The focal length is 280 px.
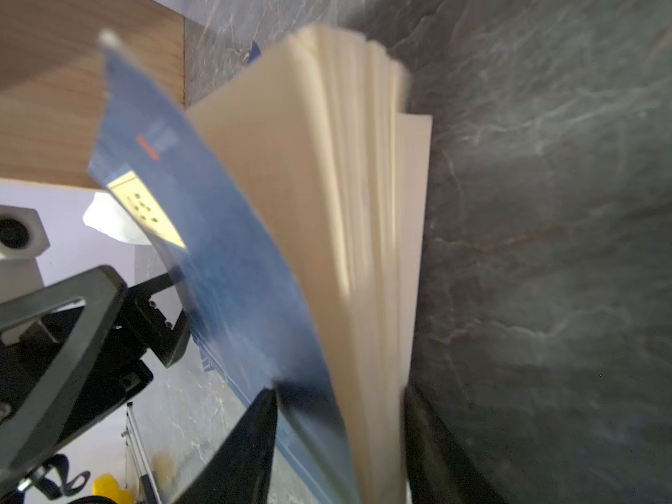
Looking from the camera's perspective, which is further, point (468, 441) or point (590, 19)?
point (468, 441)

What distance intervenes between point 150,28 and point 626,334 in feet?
1.392

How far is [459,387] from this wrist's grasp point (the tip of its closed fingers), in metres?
0.040

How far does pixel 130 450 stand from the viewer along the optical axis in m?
0.581

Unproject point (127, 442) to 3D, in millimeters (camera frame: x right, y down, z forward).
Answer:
(-444, 380, 617)

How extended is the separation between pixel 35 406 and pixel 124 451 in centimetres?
70.3

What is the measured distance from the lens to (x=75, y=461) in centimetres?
57.7

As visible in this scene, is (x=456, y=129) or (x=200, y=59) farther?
(x=200, y=59)

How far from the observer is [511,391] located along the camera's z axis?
0.251ft

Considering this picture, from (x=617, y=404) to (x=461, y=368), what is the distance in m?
0.033

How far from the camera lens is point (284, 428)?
0.376 ft

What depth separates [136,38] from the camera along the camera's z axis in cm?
28.6

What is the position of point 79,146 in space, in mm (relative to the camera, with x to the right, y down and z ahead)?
(-233, -90, 256)

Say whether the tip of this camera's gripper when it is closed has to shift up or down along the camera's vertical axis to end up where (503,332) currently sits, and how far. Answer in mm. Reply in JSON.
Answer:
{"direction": "up", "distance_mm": 27}

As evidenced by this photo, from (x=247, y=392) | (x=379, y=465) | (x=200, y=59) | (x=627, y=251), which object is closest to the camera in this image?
(x=627, y=251)

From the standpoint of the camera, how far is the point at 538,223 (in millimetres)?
71

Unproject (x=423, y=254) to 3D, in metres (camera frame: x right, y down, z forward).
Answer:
(0.029, 0.001, 0.094)

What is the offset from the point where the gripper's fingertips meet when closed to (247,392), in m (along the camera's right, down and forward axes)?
(-0.043, 0.017, 0.045)

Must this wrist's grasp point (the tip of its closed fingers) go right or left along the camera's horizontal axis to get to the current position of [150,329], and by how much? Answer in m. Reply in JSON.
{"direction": "left", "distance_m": 0.140}

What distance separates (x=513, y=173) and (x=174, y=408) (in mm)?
405

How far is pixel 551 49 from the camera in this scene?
68 millimetres

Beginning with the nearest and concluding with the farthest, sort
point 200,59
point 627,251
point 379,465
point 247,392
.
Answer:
point 627,251, point 379,465, point 247,392, point 200,59

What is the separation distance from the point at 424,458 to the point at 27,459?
0.158 metres

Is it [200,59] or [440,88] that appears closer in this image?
[440,88]

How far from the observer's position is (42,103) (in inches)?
9.47

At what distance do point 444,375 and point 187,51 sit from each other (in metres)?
0.386

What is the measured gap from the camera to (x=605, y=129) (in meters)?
0.062
